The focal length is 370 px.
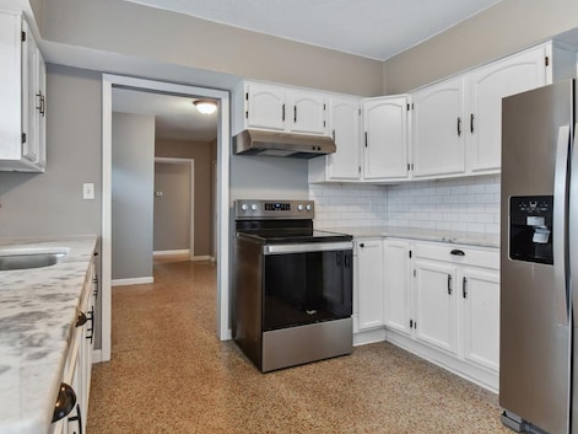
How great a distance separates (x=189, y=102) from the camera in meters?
4.69

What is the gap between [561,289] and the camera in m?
1.68

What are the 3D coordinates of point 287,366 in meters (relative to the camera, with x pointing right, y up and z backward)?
(-0.01, -1.05, -2.56)

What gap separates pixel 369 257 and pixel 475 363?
100cm

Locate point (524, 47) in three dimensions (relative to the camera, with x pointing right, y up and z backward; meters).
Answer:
(1.45, 1.05, -2.33)

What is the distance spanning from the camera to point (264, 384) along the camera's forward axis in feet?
7.67

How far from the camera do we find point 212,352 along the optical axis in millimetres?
2815

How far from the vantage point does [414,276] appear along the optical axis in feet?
9.16

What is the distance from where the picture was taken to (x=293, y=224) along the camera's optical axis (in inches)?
126

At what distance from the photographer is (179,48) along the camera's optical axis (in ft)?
8.25

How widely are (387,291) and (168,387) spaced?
1.78 m

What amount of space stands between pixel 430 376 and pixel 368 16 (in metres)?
2.55

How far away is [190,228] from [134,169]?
2.70 m

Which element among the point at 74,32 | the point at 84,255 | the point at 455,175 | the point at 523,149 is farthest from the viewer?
the point at 455,175

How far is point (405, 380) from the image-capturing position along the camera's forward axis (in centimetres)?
244

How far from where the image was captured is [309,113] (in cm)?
298

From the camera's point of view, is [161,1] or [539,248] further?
[161,1]

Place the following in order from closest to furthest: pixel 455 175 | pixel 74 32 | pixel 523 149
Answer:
pixel 523 149 → pixel 74 32 → pixel 455 175

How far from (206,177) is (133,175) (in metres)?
2.56

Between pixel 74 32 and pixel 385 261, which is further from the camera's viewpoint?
pixel 385 261

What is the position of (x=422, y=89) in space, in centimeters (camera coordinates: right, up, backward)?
(107, 102, -299)

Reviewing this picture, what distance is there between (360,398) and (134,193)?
13.8ft
